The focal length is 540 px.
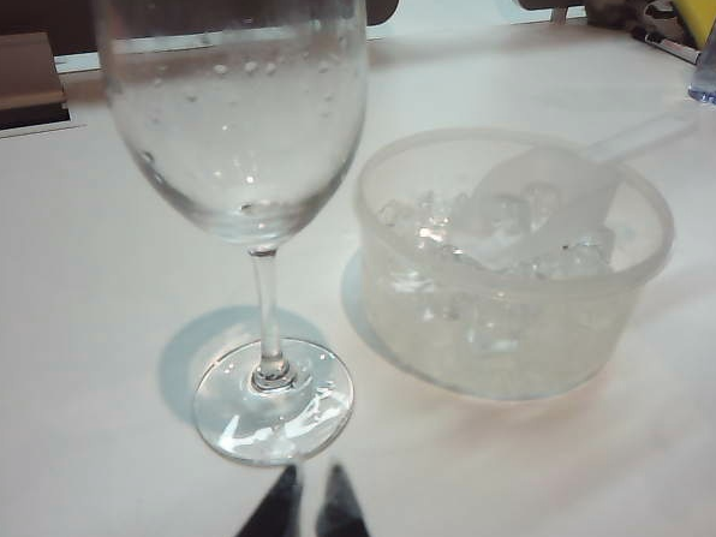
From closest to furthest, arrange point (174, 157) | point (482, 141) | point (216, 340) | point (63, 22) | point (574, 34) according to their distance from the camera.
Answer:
point (174, 157)
point (216, 340)
point (482, 141)
point (63, 22)
point (574, 34)

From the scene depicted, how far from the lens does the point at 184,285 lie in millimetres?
322

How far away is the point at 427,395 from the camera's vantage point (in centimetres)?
26.2

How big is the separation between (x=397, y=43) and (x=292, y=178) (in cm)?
63.1

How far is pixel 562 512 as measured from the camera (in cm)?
21.7

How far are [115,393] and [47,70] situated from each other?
426mm

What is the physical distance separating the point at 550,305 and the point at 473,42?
0.623m

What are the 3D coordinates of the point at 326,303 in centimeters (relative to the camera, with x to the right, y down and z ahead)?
(-1.8, 2.0, 31.3)

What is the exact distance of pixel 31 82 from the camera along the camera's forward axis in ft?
1.773

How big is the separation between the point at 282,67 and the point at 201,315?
0.186 meters

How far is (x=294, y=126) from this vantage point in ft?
0.513

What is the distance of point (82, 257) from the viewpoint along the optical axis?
1.117 ft

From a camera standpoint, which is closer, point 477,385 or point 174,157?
point 174,157

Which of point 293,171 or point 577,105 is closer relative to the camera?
point 293,171

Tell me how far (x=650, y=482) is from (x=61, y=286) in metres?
0.317

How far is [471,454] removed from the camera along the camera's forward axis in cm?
23.7

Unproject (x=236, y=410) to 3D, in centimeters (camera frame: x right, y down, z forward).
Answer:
(-5.5, 6.4, 24.9)

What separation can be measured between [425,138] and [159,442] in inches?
8.21

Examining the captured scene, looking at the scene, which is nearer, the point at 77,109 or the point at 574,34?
the point at 77,109

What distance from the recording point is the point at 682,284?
13.19 inches

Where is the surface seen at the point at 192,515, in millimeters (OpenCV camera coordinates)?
(-64, 95, 213)

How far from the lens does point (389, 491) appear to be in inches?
8.76

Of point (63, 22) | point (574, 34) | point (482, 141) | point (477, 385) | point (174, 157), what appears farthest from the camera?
point (574, 34)
